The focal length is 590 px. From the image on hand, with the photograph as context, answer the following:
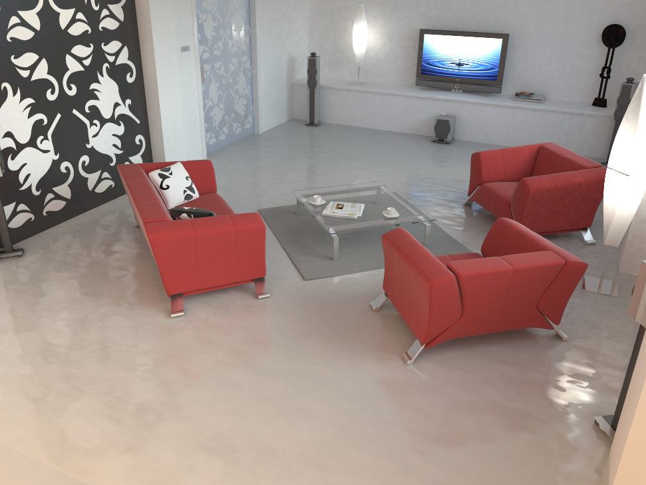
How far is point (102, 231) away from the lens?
6003 mm

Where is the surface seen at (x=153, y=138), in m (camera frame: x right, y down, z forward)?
(-2.06, -1.26, 7.14)

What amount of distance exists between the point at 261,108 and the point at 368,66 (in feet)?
6.82

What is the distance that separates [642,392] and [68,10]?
5772mm

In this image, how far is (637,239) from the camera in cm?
519

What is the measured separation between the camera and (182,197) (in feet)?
18.5

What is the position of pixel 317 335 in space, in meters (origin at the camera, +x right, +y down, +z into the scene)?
(-0.05, 0.69, 4.39)

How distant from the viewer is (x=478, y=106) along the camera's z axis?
29.4 feet

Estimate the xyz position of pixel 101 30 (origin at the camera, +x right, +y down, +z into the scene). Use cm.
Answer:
(-232, -221, 615)

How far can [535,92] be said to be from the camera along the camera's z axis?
911 cm

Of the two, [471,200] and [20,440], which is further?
[471,200]

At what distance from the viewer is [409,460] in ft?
10.9

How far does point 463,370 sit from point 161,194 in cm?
319

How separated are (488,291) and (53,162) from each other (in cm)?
446

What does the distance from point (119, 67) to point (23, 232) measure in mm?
2084

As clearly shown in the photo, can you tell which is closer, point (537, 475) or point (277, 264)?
point (537, 475)

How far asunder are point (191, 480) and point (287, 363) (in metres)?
1.12

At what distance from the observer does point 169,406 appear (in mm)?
3678

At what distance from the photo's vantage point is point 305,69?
10453 millimetres

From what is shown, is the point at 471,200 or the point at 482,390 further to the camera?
the point at 471,200

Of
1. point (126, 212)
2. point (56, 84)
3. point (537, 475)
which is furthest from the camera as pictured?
point (126, 212)

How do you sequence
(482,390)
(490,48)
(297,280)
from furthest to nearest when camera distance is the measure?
(490,48)
(297,280)
(482,390)

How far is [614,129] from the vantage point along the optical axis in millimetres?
8003
